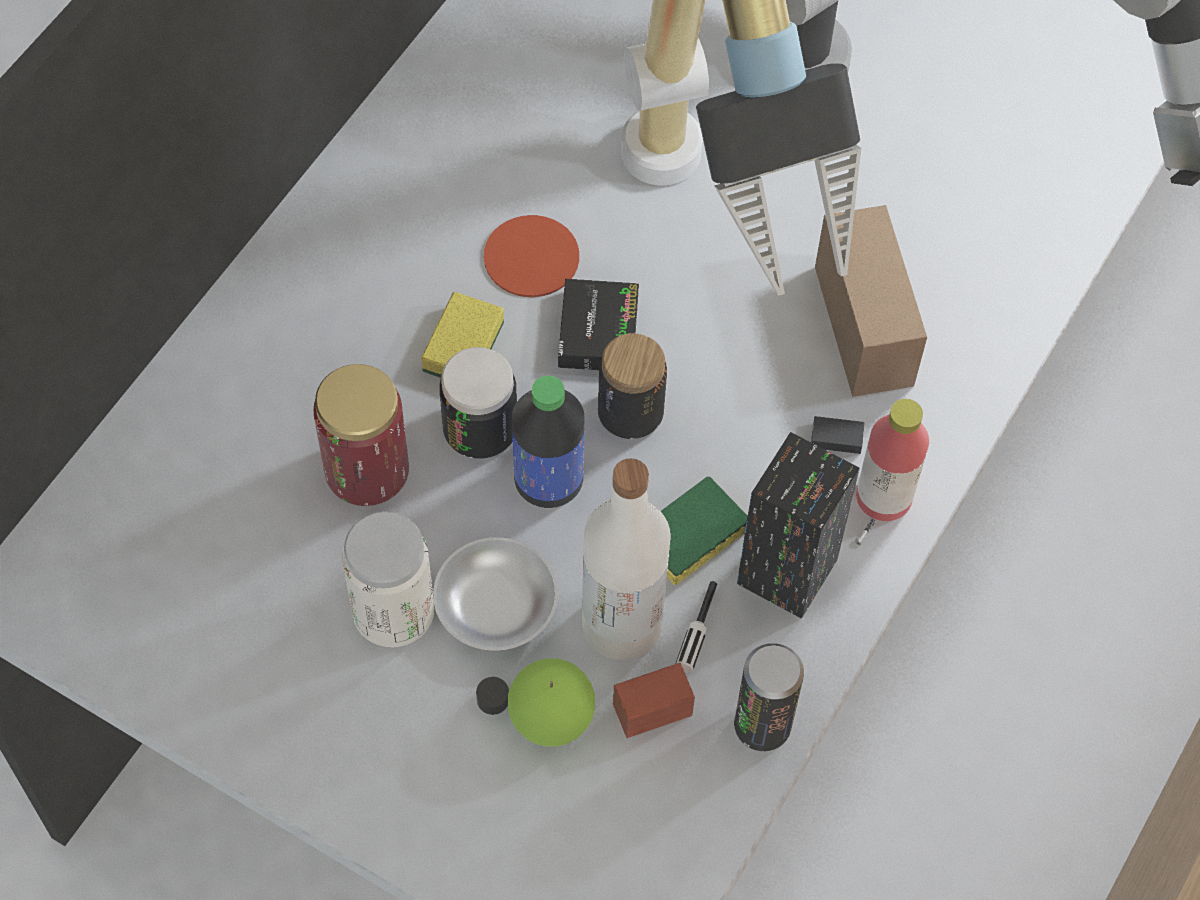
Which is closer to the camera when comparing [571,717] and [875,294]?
[571,717]

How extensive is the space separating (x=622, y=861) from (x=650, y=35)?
0.788 meters

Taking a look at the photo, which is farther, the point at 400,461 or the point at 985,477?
the point at 985,477

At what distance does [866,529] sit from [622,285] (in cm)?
35.4

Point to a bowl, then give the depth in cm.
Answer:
[495,593], 220.2 cm

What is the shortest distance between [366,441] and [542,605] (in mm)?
229

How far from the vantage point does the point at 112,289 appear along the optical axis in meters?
2.175

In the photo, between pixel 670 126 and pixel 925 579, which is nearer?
pixel 670 126

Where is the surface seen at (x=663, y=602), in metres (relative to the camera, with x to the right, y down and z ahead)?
(0.058, 0.140, 2.127)

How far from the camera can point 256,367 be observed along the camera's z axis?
2321 millimetres

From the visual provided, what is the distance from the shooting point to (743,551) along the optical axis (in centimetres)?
215.1

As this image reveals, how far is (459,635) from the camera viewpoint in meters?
2.164

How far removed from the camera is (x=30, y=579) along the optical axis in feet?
7.236

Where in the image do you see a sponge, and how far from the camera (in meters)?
(701, 527), 2.214 meters

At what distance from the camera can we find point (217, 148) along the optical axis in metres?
2.228

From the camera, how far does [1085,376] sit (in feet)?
10.110

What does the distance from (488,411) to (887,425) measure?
37.6 centimetres

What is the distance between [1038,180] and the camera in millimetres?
2445

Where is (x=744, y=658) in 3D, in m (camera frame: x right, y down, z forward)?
(0.136, 0.196, 2.179)
